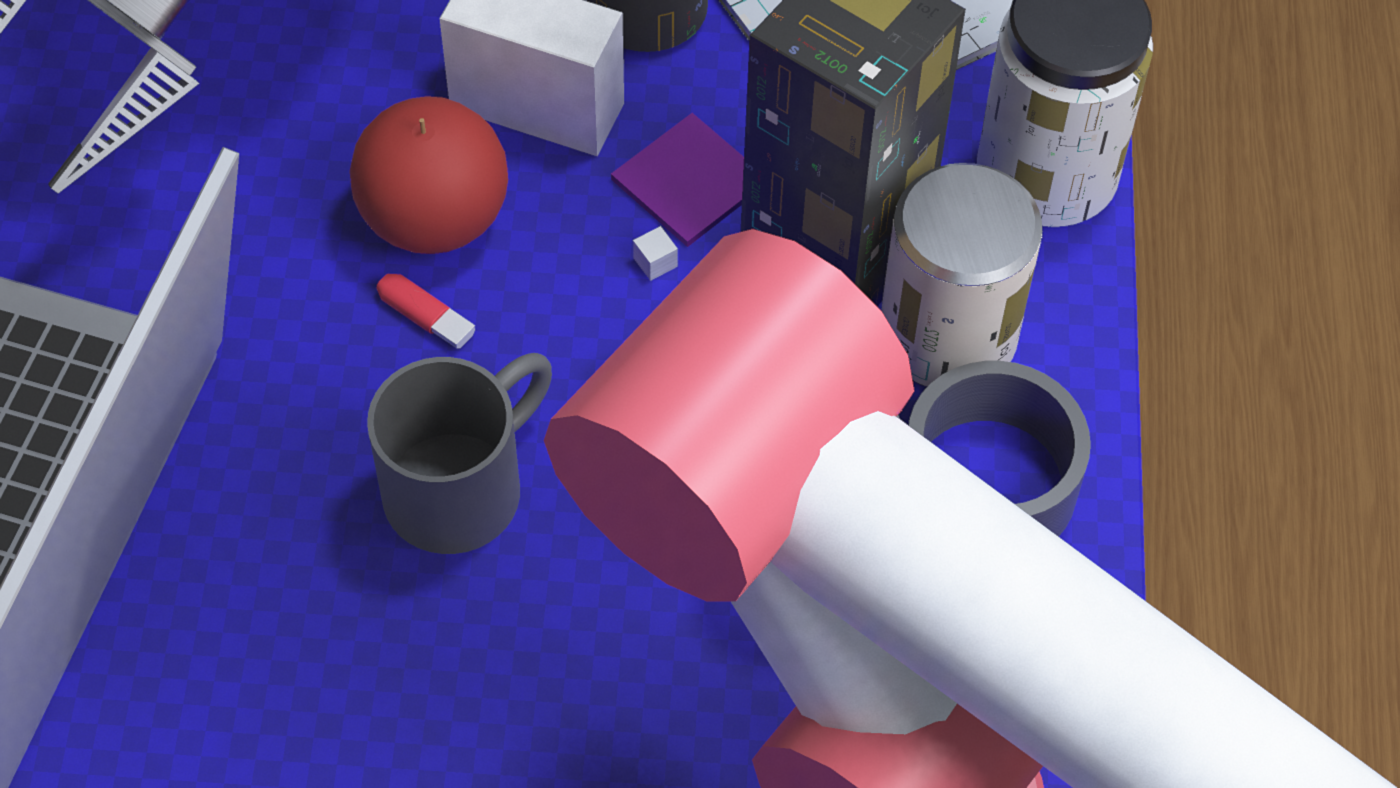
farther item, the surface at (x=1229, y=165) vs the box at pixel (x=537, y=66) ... The surface at (x=1229, y=165)
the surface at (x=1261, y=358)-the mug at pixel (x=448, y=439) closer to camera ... The mug at pixel (x=448, y=439)
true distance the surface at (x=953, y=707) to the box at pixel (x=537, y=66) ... 0.5m
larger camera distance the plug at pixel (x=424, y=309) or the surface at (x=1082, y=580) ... The plug at pixel (x=424, y=309)
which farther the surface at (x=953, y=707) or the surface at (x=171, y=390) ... The surface at (x=171, y=390)
